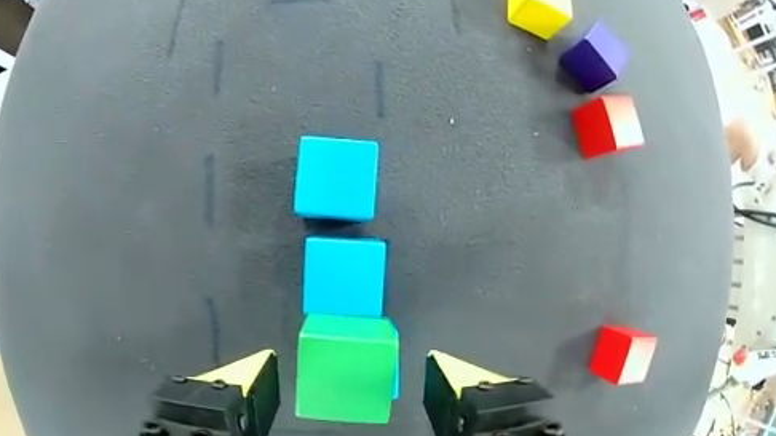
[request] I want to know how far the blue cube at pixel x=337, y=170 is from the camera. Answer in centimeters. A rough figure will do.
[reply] 13
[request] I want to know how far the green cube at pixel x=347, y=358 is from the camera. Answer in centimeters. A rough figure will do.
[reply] 10
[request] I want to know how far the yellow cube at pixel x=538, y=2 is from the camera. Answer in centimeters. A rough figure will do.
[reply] 13
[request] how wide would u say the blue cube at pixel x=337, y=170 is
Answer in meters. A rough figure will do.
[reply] 0.03
